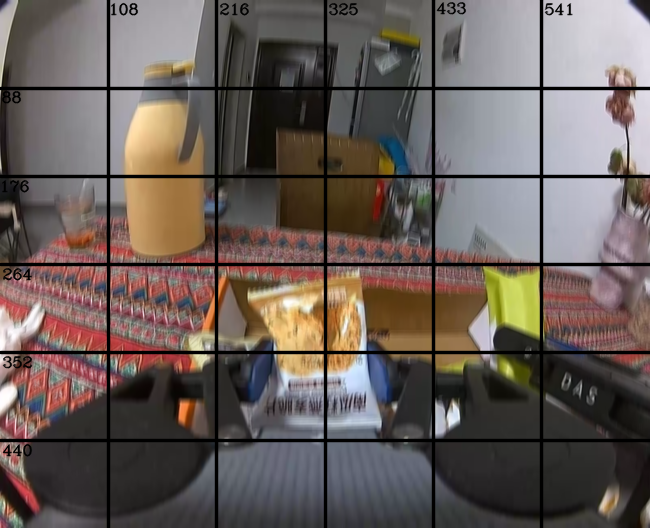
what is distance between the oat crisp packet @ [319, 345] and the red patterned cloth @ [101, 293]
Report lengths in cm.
36.4
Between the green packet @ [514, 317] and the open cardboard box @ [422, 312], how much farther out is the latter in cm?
16.4
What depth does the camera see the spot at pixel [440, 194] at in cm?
191.1
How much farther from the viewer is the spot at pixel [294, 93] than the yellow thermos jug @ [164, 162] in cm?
363.8
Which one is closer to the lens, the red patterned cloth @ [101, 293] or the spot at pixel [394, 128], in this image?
red patterned cloth @ [101, 293]
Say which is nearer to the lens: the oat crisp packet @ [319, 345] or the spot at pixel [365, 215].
oat crisp packet @ [319, 345]
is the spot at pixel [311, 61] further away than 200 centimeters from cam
Yes.
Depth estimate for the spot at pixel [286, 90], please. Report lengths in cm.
399.3
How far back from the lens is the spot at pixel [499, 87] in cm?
116.6
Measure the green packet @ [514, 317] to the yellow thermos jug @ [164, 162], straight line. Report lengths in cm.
45.5
